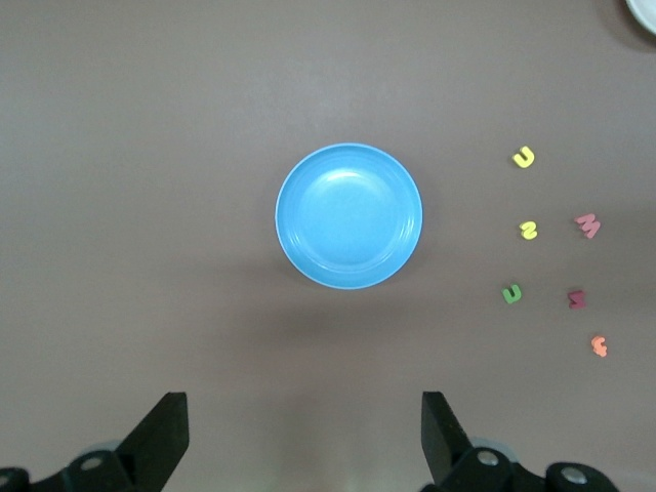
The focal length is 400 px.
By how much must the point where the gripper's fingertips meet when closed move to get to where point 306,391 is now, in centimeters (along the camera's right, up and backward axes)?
(-2.7, -15.4, -44.6)

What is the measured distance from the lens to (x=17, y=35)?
512mm

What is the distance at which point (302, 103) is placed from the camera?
530mm

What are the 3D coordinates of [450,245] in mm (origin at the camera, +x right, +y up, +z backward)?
(171, 7, -570)

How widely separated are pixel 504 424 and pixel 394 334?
0.779 ft

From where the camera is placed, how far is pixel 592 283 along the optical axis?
581mm

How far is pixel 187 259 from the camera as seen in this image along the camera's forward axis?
1.872 feet

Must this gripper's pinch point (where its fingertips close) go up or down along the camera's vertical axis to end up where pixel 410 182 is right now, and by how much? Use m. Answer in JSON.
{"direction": "up", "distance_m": 0.152}

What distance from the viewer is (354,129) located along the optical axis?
1.765ft

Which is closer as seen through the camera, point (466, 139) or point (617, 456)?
point (466, 139)

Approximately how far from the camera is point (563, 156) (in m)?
0.547

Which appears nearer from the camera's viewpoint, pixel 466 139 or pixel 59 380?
pixel 466 139

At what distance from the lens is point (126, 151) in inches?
21.30

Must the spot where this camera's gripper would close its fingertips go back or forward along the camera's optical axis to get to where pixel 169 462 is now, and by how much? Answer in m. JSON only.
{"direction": "back", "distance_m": 0.033}

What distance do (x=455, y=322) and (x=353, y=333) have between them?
0.154 meters

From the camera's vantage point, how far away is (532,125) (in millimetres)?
539

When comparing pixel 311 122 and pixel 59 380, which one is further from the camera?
pixel 59 380

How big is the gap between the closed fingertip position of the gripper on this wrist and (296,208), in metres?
0.402

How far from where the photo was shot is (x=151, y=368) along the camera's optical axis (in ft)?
1.978

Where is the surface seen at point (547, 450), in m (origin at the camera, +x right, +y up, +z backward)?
(0.349, -0.322, -0.634)

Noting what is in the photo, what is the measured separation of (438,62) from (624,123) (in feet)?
0.891

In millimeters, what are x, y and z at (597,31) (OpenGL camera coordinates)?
(348, 287, -517)

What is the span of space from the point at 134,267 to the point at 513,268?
0.549 meters

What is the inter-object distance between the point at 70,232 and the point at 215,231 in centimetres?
20.9

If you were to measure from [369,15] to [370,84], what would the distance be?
0.085 metres
